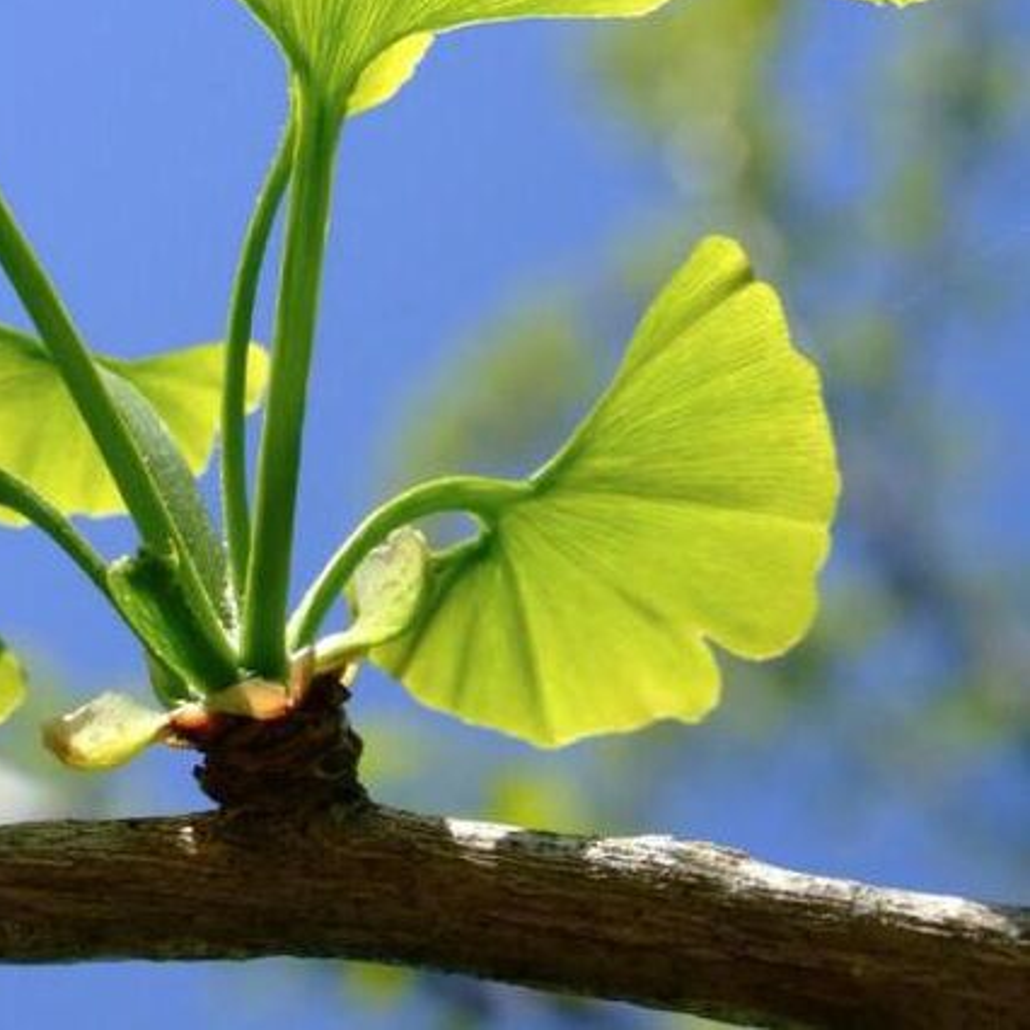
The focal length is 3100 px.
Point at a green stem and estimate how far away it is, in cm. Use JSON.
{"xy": [288, 383], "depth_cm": 15.5}
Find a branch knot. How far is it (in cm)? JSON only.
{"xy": [286, 760], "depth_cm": 15.0}
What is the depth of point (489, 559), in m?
0.17
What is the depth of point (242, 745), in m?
0.15
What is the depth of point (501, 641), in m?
0.17
